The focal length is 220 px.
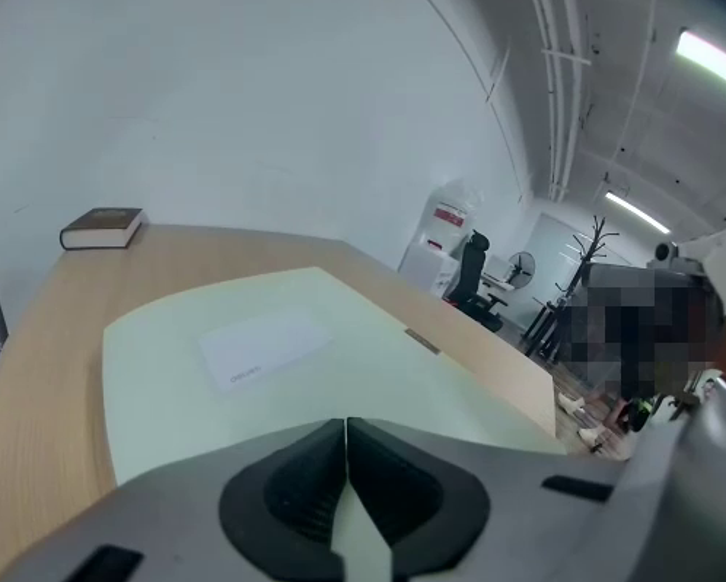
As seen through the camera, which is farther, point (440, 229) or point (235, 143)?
point (440, 229)

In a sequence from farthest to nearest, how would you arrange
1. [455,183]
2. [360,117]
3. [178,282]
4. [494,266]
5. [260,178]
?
[494,266] → [455,183] → [360,117] → [260,178] → [178,282]

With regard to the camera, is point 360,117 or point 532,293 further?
point 532,293

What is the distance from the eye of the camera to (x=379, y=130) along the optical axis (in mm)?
896

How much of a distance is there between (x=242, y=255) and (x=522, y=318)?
217.77 inches

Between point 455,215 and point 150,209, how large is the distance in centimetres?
152.5

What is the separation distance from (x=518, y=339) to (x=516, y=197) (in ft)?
8.138

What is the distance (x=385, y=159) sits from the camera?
100.8 cm

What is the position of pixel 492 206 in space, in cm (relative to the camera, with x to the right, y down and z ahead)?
(154.1, -101.5, 238.9)

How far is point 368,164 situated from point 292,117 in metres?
0.416

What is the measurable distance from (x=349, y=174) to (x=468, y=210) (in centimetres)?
85.4

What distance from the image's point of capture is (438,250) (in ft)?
4.818

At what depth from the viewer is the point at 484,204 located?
2.198m

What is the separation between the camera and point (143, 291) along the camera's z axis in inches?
9.93

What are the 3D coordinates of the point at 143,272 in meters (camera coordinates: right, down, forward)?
(-0.397, -0.042, 0.290)

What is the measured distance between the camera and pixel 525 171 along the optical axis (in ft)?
9.252

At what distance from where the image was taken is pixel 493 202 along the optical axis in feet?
7.711

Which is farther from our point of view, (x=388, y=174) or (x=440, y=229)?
(x=440, y=229)

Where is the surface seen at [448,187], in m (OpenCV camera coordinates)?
(0.573, -0.691, 1.373)

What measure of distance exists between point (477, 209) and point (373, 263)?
97.4cm

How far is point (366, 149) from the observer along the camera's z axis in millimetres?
904

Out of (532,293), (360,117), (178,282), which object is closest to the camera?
(178,282)

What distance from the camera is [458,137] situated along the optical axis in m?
1.318
